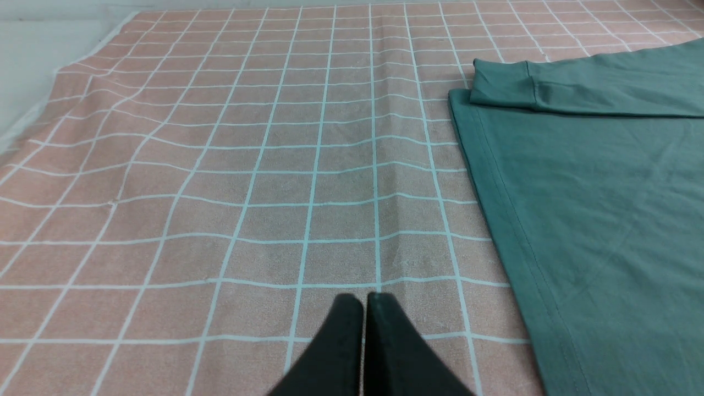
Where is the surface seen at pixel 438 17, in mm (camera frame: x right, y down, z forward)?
(110, -245, 654)

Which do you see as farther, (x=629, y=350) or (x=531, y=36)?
(x=531, y=36)

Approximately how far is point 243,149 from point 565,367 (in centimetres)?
29.6

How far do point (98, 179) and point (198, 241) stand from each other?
12.2 cm

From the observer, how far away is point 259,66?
557 millimetres

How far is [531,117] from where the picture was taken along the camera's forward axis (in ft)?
1.44

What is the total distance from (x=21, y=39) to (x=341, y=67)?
0.44 m

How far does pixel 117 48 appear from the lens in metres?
0.61

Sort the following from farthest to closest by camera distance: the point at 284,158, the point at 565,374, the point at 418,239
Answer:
the point at 284,158 > the point at 418,239 > the point at 565,374

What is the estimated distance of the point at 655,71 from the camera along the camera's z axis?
1.644 feet

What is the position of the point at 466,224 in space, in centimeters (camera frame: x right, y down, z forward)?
(7.6, 1.3, 33.5)

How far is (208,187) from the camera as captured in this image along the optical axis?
0.38 m

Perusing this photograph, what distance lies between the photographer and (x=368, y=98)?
484 mm

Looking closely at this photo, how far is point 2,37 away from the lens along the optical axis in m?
0.66

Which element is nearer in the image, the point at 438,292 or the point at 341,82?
the point at 438,292

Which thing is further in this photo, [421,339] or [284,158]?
[284,158]

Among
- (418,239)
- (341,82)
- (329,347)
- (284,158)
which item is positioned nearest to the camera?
(329,347)

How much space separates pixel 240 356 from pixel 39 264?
0.531 feet

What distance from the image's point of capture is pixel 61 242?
1.113 feet

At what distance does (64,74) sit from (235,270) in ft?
1.25

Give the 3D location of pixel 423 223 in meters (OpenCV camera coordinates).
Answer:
(0.047, 0.013, 0.333)

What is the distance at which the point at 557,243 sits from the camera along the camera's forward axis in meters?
0.32

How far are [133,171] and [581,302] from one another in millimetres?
340
